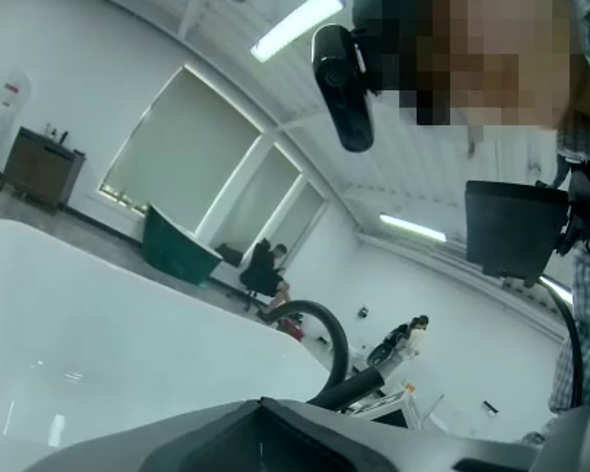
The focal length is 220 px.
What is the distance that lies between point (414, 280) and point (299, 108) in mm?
3686

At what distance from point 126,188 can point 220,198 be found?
1.483m

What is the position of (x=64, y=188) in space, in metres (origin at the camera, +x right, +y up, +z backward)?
(-2.631, 0.752, -1.796)

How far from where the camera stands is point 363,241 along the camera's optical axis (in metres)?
5.350

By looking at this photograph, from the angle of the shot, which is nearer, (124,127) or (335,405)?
(335,405)

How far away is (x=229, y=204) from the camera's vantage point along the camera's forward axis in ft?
11.919

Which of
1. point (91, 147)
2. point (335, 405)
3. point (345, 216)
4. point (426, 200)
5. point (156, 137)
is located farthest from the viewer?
point (345, 216)

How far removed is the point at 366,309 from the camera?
4462mm

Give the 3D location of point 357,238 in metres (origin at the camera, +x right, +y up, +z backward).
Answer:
(1.508, -0.029, -5.382)

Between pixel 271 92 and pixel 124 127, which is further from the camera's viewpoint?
pixel 271 92

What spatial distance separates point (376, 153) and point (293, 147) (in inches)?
58.90

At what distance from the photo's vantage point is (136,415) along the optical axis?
0.512m

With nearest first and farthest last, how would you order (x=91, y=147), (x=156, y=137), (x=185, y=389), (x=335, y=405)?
(x=335, y=405) < (x=185, y=389) < (x=91, y=147) < (x=156, y=137)

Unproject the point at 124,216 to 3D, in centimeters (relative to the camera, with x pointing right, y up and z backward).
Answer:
(-241.2, 40.5, -263.5)

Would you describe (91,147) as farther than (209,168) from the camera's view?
No

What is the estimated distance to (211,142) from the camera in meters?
3.298

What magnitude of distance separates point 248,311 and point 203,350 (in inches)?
102.65

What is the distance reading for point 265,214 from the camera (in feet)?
13.366

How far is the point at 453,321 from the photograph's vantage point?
3387mm

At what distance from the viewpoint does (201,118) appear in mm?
3130

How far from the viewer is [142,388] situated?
616 millimetres

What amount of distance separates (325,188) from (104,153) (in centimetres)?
387.8

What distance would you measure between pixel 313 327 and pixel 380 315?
1408 millimetres
